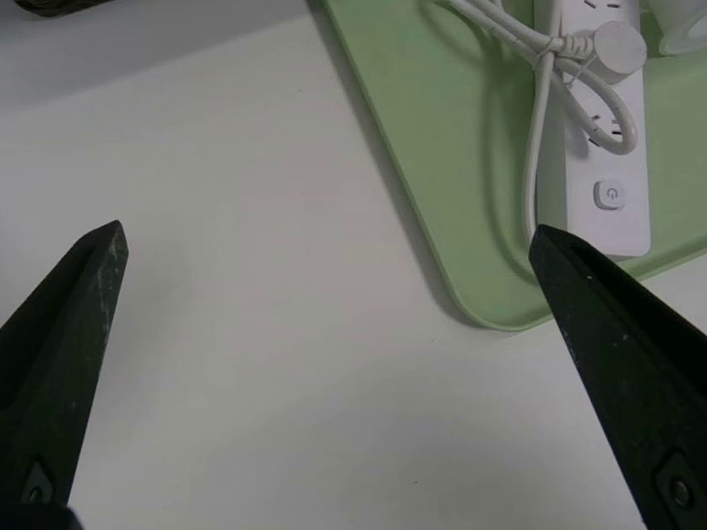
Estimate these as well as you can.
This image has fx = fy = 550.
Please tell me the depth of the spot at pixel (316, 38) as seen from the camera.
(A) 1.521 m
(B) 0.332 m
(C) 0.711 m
(B) 0.332 m
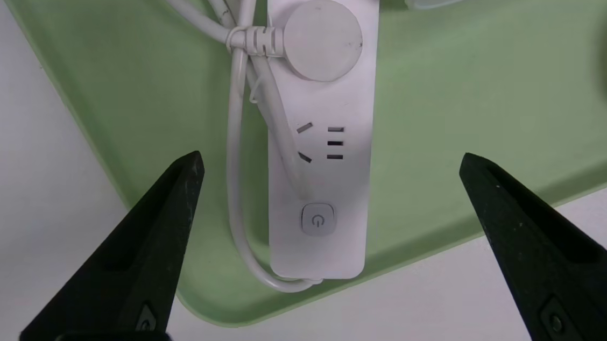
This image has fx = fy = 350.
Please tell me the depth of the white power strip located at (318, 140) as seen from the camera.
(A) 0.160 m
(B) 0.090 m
(A) 0.160 m
